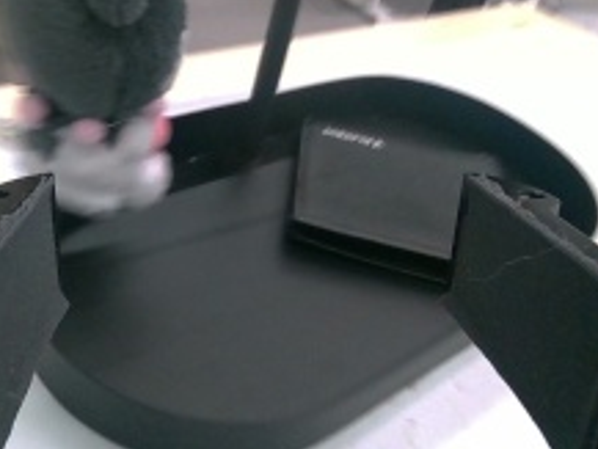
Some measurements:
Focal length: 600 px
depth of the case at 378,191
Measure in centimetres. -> Somewhere near 30.5 centimetres.
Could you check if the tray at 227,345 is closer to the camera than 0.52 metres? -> Yes.
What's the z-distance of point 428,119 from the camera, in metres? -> Depth: 0.385 metres.
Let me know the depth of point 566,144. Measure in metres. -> That's 0.428 metres.
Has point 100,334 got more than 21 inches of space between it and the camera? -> No.
